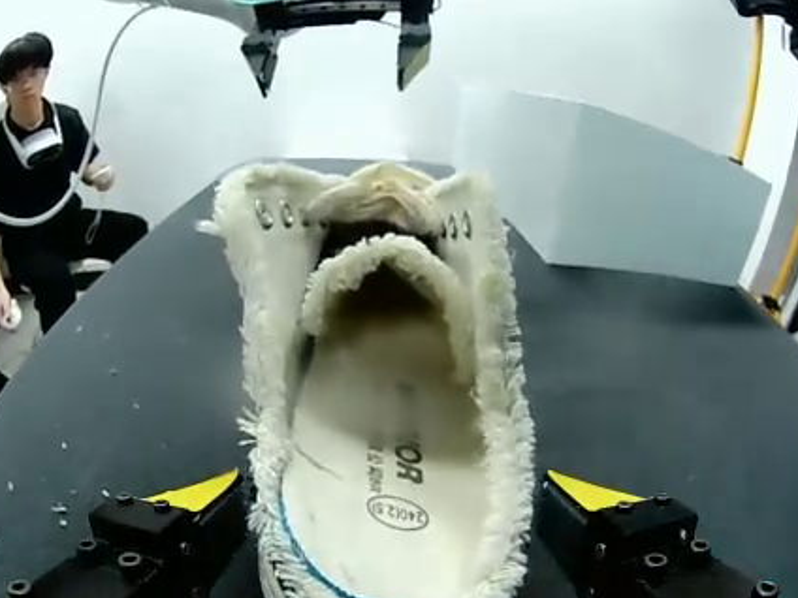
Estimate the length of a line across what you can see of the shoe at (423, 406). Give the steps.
Actual size ≈ 7.1 cm
Edges: (249, 434), (521, 391)
Size in the image = √((521 − 249)² + (434 − 391)²) = 275 px
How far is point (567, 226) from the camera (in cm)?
29.6
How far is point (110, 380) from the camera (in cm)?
17.0
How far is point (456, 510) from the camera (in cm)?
10.1
